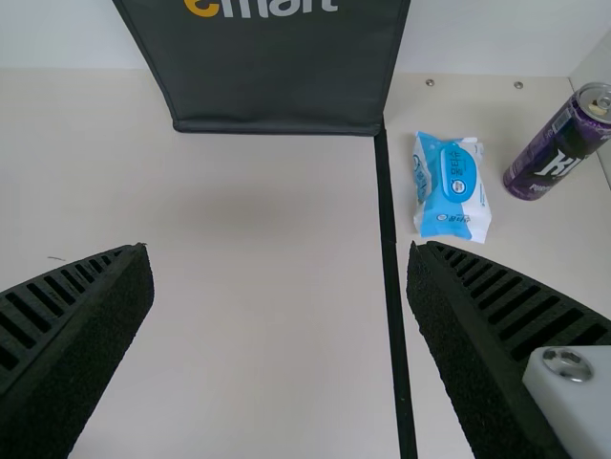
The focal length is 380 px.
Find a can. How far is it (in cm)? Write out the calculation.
Pixel: (554, 147)
Edge pixels: (545, 125), (582, 159)
Apparent size = sqrt((582 - 545)**2 + (159 - 125)**2) = 50 px
Actual size ~ 5.4 cm
Distance = focal length * actual size / apparent size = 380 * 5.4 / 50 = 41.0 cm
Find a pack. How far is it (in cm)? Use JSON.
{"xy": [449, 196], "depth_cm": 43.5}
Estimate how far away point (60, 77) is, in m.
0.576
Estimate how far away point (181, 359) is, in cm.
40.5
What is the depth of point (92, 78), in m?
0.576
